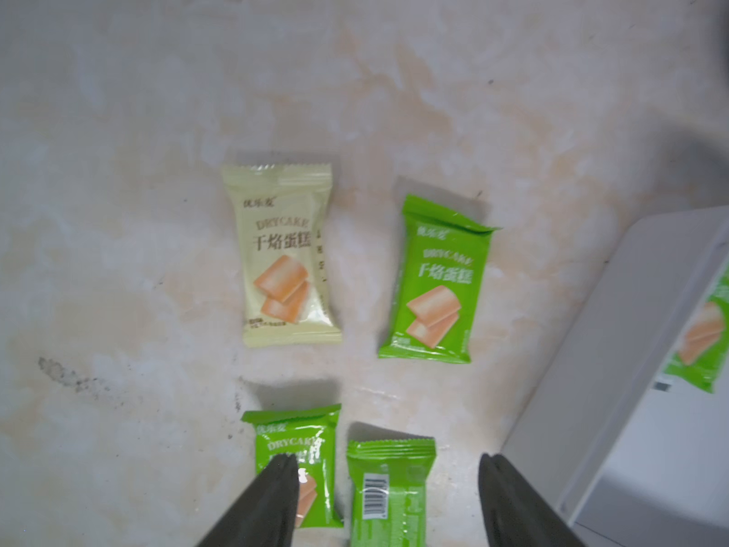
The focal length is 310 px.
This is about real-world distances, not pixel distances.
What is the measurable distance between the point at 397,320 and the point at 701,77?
20.9cm

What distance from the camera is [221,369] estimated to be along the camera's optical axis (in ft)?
0.580

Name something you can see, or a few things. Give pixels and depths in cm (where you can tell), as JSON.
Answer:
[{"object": "box", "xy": [643, 332]}, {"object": "cream packet", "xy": [285, 258], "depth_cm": 16.0}]

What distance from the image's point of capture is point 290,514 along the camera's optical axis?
3.32 inches

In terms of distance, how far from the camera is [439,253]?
161 millimetres

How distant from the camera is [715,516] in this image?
186 millimetres

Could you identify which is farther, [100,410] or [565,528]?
[100,410]

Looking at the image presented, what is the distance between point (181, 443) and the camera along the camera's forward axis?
18.0cm

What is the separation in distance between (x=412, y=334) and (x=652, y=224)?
14.4 cm

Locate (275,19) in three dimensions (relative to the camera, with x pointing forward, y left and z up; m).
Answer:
(0.161, 0.045, 0.120)

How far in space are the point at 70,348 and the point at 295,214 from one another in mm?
144

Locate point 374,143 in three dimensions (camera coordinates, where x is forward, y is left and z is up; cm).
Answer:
(16.7, -0.6, 6.5)

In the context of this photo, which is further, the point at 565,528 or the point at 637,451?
the point at 637,451

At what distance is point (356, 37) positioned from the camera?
6.38 inches

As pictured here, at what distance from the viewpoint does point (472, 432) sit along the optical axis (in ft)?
0.598

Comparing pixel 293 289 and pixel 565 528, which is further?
pixel 293 289

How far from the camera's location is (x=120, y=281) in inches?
6.75

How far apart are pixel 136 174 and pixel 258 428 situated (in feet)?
0.464
